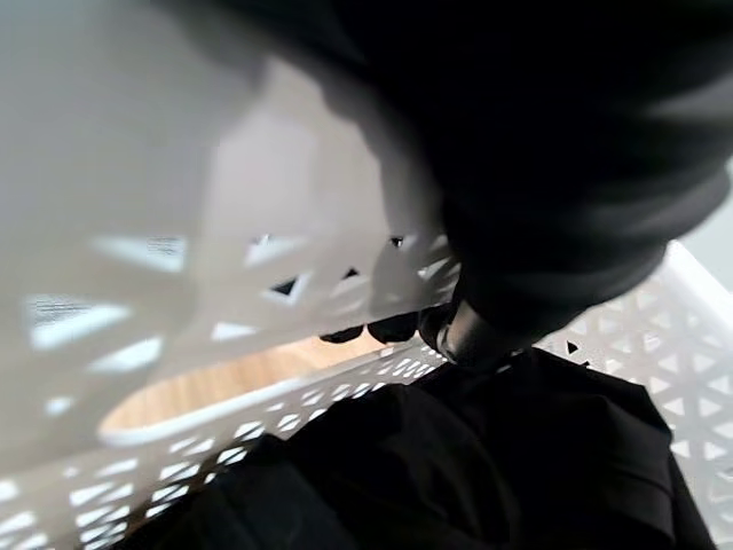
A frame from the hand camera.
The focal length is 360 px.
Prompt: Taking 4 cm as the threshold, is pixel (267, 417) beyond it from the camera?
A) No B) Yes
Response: B

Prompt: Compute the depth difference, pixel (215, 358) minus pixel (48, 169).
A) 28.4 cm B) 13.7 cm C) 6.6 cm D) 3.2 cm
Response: D

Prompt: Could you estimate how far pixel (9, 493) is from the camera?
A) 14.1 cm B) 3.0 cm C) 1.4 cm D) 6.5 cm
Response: D

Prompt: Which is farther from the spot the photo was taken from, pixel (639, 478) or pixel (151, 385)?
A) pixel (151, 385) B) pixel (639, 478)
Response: B

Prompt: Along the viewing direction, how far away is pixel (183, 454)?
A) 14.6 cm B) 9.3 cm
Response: B

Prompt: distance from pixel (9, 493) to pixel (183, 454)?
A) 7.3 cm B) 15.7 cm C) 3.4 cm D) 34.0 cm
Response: C

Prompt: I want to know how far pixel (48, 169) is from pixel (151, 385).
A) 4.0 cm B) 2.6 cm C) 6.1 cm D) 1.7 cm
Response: A

